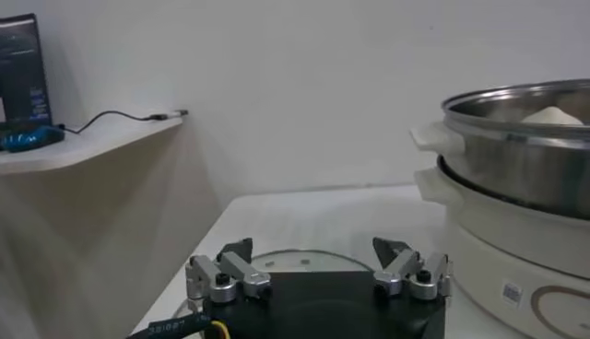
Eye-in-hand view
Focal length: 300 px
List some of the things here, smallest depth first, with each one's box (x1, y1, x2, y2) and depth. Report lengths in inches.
white electric steamer pot: [411, 80, 590, 339]; 10.3 in
blue computer mouse: [1, 126, 65, 153]; 19.5 in
white wall shelf: [0, 115, 183, 175]; 22.2 in

